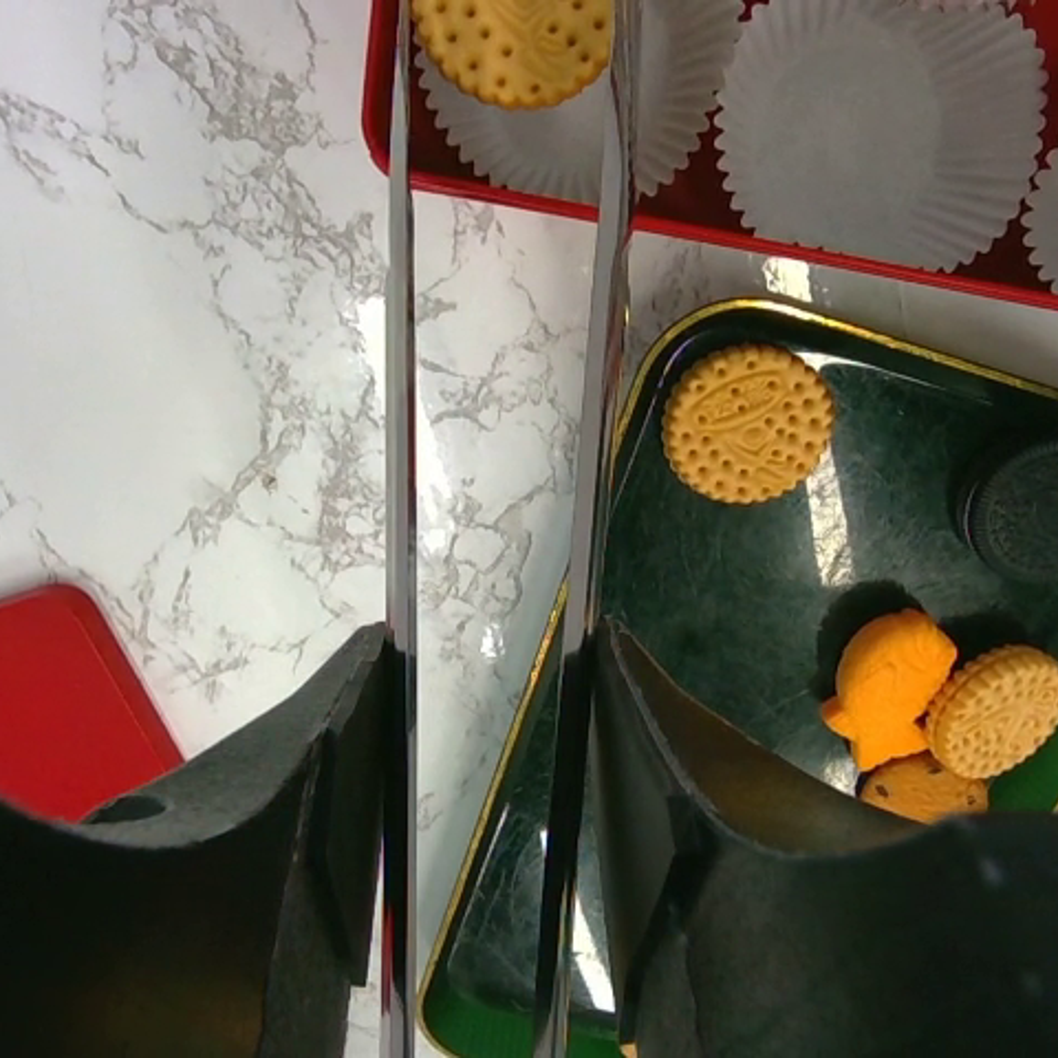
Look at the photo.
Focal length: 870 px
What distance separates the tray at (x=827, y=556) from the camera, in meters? 0.276 m.
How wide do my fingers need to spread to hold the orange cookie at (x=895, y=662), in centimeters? 3.0 cm.
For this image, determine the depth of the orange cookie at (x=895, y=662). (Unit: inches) 10.5 in.
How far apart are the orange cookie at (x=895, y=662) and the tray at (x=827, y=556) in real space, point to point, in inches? 1.5 in.
